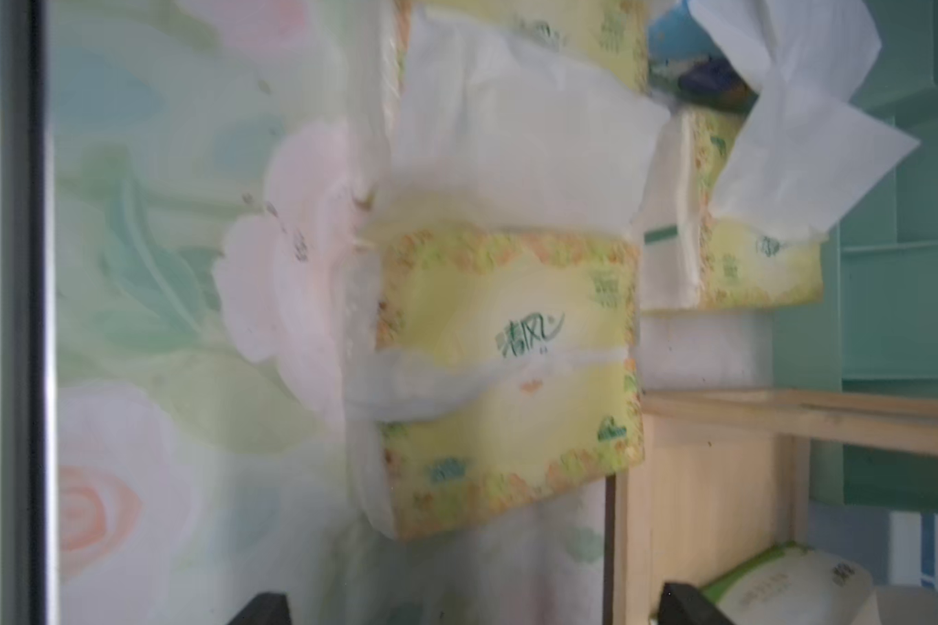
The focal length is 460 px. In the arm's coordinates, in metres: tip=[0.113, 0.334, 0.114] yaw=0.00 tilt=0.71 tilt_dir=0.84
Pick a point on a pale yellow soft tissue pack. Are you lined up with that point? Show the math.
Pale yellow soft tissue pack: at (511, 373)
Going straight down, the gripper lands at: (335, 488)
Error right in the picture ≈ 0.053 m
Error up in the picture ≈ 0.044 m
Picture right, in the arm's axes = (cos(yaw), sin(yaw)) = (cos(0.00), sin(0.00)) = (1.000, 0.000)
Picture up, in the arm's axes = (-sin(yaw), cos(yaw)) = (0.000, 1.000)
Move = error right * picture right + error up * picture up = 0.053 * (1.000, 0.000) + 0.044 * (0.000, 1.000) = (0.053, 0.044) m
New position = tip + move = (0.113, 0.334) + (0.053, 0.044) = (0.166, 0.378) m
Distance to move = sqrt(0.053^2 + 0.044^2) = 0.069 m
Lined up (within 0.02 m)? 0.069 >= 0.02, so no
